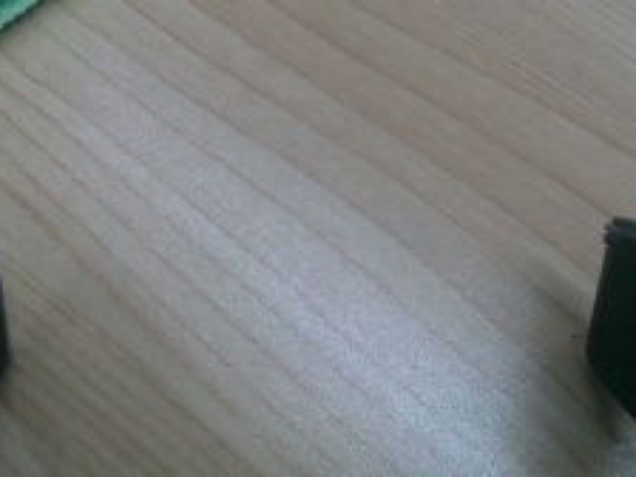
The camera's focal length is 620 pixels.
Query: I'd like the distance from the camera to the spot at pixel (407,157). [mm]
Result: 115
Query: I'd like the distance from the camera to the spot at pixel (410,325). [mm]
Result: 103
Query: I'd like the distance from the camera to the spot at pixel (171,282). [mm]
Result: 102
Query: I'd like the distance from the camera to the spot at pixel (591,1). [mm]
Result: 134
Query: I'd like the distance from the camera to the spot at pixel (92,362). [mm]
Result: 96
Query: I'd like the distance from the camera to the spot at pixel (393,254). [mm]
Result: 108
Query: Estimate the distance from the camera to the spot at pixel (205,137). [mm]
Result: 113
